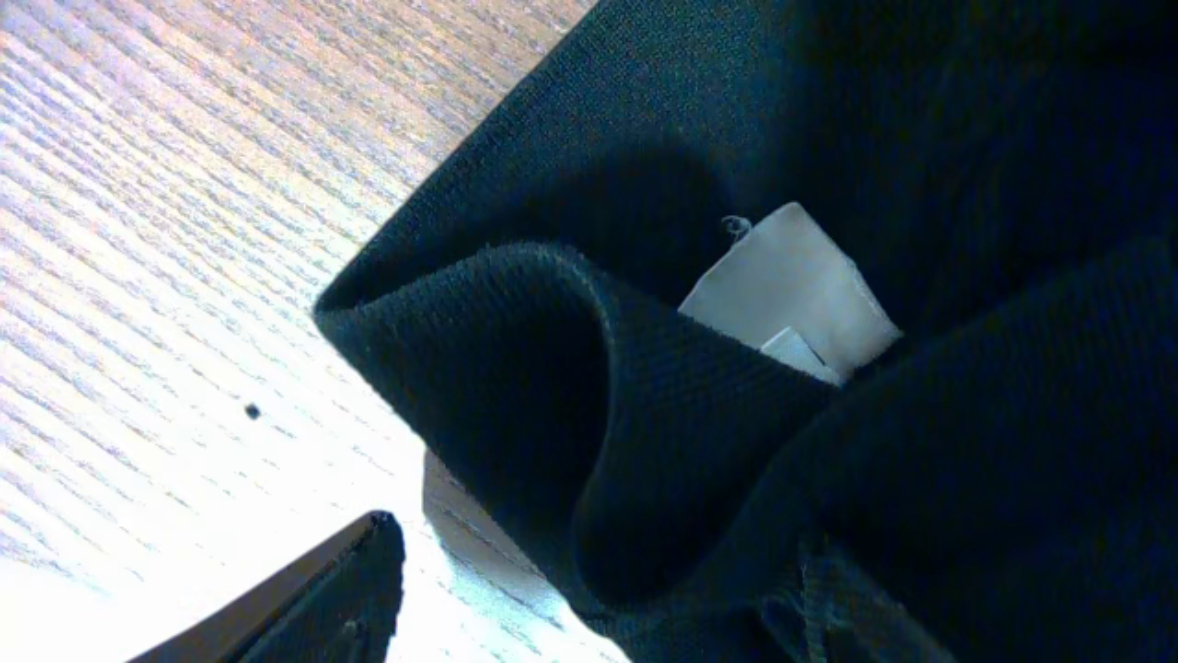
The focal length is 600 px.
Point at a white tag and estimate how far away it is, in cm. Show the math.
Location: (783, 293)
Endpoints: (732, 249), (848, 377)
Span in pixels = √((848 − 732)² + (377 − 249)²) = 173 px
Physical span ≈ 2.6 cm
Depth = focal length × physical span ÷ span in pixels = 600 × 2.6 ÷ 173 = 9.0 cm
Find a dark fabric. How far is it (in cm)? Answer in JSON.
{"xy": [959, 122], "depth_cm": 8.2}
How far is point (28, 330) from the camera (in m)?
0.109
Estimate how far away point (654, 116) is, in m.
0.087
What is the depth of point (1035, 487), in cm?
8.7
